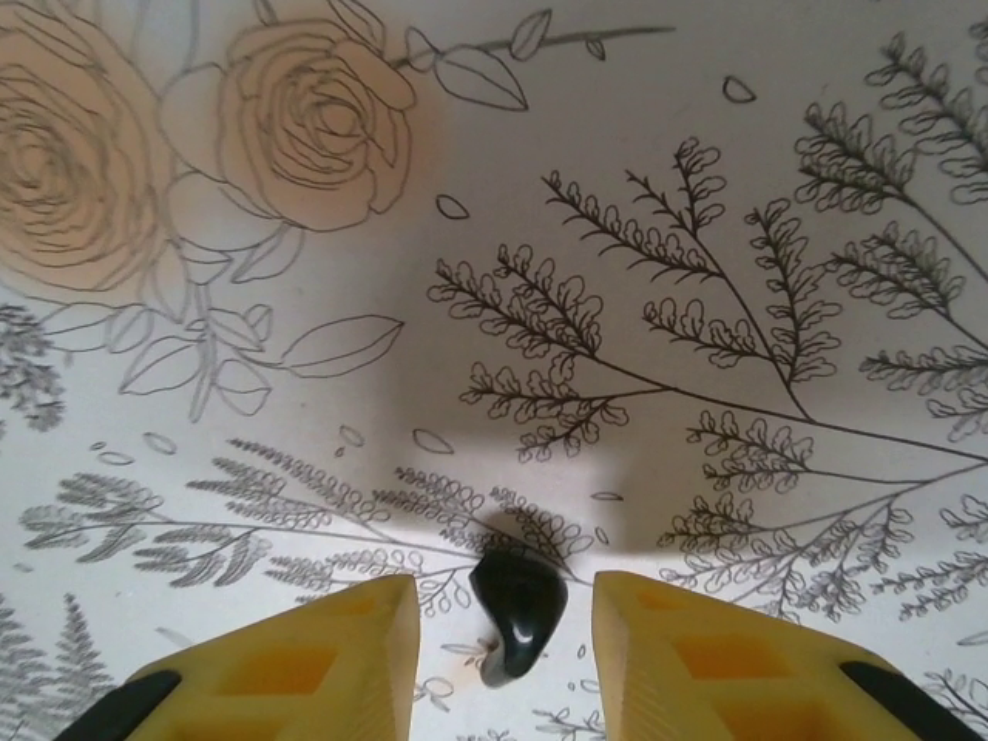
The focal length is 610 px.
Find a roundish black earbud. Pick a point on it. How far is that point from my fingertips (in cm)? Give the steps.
Where the fingertips would meet: pixel (506, 599), depth: about 9.3 cm
Roundish black earbud: pixel (517, 615), depth: about 10.0 cm
Ahead = object depth - fingertip depth = 10.0 - 9.3 = 0.7 cm
Right of the fingertips: about 0.2 cm
Down from the fingertips: about 0.5 cm
Total distance = sqrt(ahead^2 + right^2 + down^2) = sqrt(0.7^2 + 0.2^2 + 0.5^2) = 0.9 cm
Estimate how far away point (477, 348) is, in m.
0.089
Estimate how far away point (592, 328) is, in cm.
8.5
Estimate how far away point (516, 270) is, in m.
0.083
